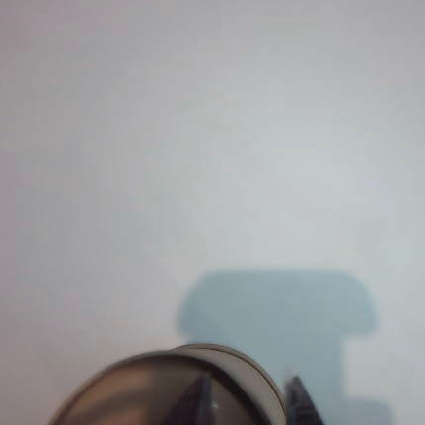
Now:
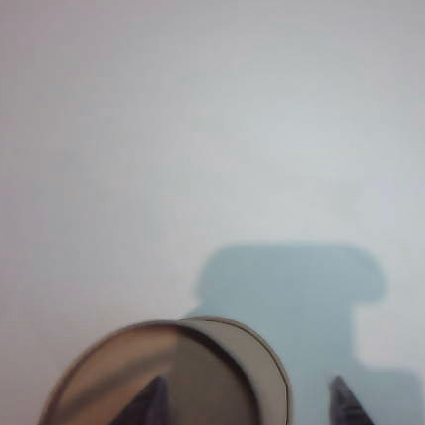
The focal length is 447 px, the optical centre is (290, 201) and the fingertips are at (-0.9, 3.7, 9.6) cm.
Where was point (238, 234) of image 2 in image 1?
[239, 256]
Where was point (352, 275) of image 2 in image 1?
[349, 308]
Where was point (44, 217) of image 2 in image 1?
[47, 219]
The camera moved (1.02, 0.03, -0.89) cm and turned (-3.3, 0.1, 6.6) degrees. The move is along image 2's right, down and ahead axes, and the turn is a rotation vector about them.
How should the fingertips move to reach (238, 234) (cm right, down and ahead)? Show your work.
Match in image 1: (239, 256)
Lens distortion: small
Corrected for the turn = (239, 256) rotated by (3.3, -0.1, -6.6) degrees = (244, 236)
Disparity in x = 244 - 238 = 6 px, too small to triangulate
Depth ≈ 22.1 cm
Right of the camera = (x - centre x) × depth / focal length = (238 - 290) × 22.1 / 447 = -2.6 cm
Down from the camera = (y - centre y) × depth / focal length = (234 - 201) × 22.1 / 447 = 1.6 cm
Offset = (right, down, depth) - fingertips = (-2.6, 1.6, 22.1) - (-0.9, 3.7, 9.6) = (-1.7, -2.1, 12.5) cm
Between the fingers? no
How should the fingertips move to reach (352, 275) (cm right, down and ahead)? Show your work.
Match in image 1: (349, 308)
Lens distortion: small
Corrected for the turn = (349, 308) rotated by (3.3, -0.1, -6.6) degrees = (358, 274)
Disparity in x = 358 - 352 = 6 px, too small to triangulate
Depth ≈ 21.7 cm
Right of the camera = (x - centre x) × depth / focal length = (352 - 290) × 21.7 / 447 = 3.0 cm
Down from the camera = (y - centre y) × depth / focal length = (275 - 201) × 21.7 / 447 = 3.6 cm
Offset = (right, down, depth) - fingertips = (3.0, 3.6, 21.7) - (-0.9, 3.7, 9.6) = (3.9, -0.1, 12.1) cm
Between the fingers? no
